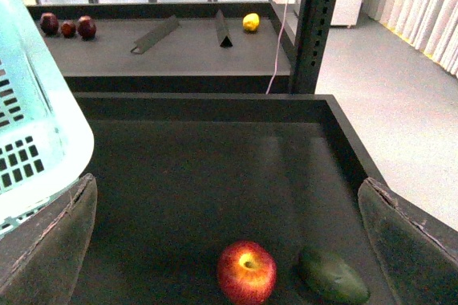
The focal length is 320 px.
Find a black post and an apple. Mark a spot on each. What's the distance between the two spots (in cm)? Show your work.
Black post: at (318, 0), depth ≈ 66.8 cm
Apple: at (245, 272), depth ≈ 42.4 cm
Offset in the image plane ≈ 48.9 cm
Depth offset = 66.8 - 42.4 = 24.4 cm
Distance = √(offset in the image plane² + depth offset²) = √(48.9² + 24.4²) = 54.6 cm
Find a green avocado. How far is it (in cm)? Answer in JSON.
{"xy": [334, 275], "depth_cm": 43.0}
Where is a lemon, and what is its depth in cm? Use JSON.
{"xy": [250, 21], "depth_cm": 129.5}
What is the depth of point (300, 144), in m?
0.73
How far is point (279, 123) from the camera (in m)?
0.80
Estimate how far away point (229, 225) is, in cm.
55.2
